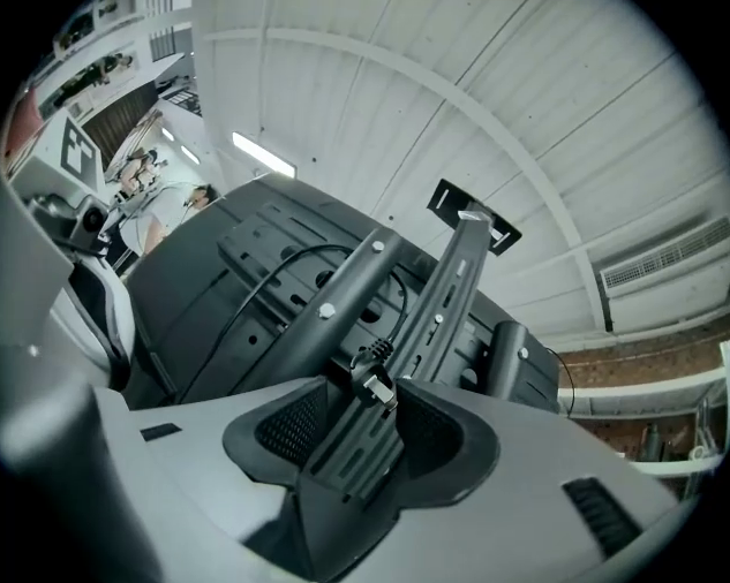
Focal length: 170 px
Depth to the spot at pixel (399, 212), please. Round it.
roughly 1.82 meters
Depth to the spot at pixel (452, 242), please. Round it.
roughly 0.29 meters
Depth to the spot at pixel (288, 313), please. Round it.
roughly 0.20 meters
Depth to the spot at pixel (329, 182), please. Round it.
roughly 2.01 meters
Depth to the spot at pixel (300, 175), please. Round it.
roughly 2.15 meters
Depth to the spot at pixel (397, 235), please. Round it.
roughly 0.21 meters
